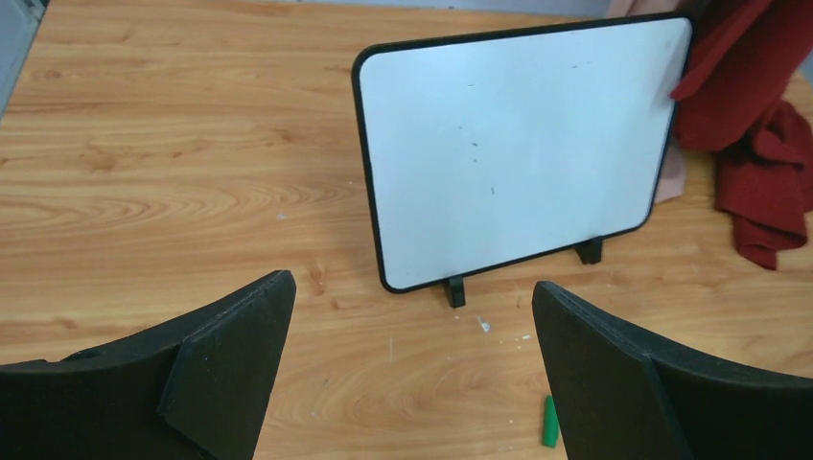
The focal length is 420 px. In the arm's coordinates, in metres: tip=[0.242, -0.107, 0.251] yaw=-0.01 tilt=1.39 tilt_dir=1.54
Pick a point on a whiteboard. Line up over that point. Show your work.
Whiteboard: at (515, 119)
Where the gripper would land: (376, 391)
Error right in the picture ≈ 0.090 m
Error up in the picture ≈ 0.189 m
Picture right, in the arm's axes = (cos(yaw), sin(yaw)) = (cos(-0.01), sin(-0.01)) = (1.000, -0.010)
Picture up, in the arm's axes = (-sin(yaw), cos(yaw)) = (0.010, 1.000)
Move = error right × picture right + error up × picture up = 0.090 × (1.000, -0.010) + 0.189 × (0.010, 1.000) = (0.092, 0.188) m
New position = tip + move = (0.242, -0.107) + (0.092, 0.188) = (0.334, 0.081) m
Distance to move = √(0.092² + 0.188²) = 0.209 m
Lined up before the move (within 0.02 m)? 0.209 ≥ 0.02, so no
